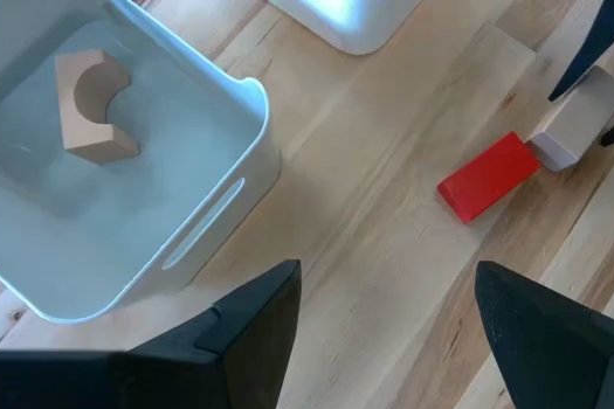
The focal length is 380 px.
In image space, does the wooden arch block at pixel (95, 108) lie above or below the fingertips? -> The wooden arch block at pixel (95, 108) appears above the fingertips in the 2D image.
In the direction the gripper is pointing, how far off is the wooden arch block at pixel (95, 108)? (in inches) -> About 6.2 in along the axis.
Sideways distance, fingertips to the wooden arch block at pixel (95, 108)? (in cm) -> Roughly 18.4 cm to the left for the wooden arch block at pixel (95, 108).
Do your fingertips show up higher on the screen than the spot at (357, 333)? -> Yes.
